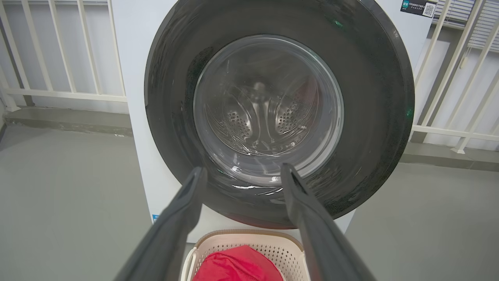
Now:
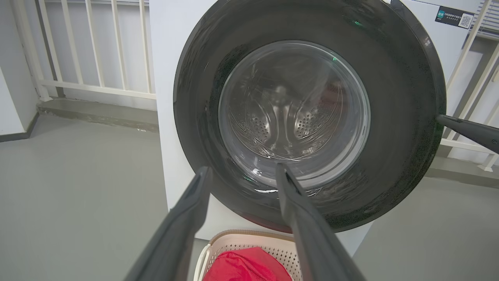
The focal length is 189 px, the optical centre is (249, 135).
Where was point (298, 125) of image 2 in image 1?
[278, 120]
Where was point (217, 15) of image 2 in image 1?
[184, 10]
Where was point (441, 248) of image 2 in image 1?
[421, 229]
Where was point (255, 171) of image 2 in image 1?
[234, 168]
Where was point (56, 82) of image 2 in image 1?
[23, 90]
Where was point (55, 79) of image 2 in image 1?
[22, 87]
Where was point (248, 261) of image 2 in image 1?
[236, 260]
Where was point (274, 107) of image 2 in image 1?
[254, 103]
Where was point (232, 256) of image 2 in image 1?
[219, 257]
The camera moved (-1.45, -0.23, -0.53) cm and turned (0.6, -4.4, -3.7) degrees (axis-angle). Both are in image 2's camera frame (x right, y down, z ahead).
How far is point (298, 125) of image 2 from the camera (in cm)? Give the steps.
Same point in image 1: (278, 120)
Lens distortion: small
With the camera's turn undone = (278, 120) rotated by (-0.6, 4.4, 3.7) degrees = (294, 124)
Disparity in x = 294 − 298 = -4 px, too small to triangulate
Depth ≈ 43.1 cm
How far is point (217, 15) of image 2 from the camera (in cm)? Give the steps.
Same point in image 1: (184, 10)
Lens distortion: small
With the camera's turn undone = (184, 10) rotated by (-0.6, 4.4, 3.7) degrees = (208, 12)
Disparity in x = 208 − 217 = -9 px, too small to triangulate
Depth ≈ 31.8 cm
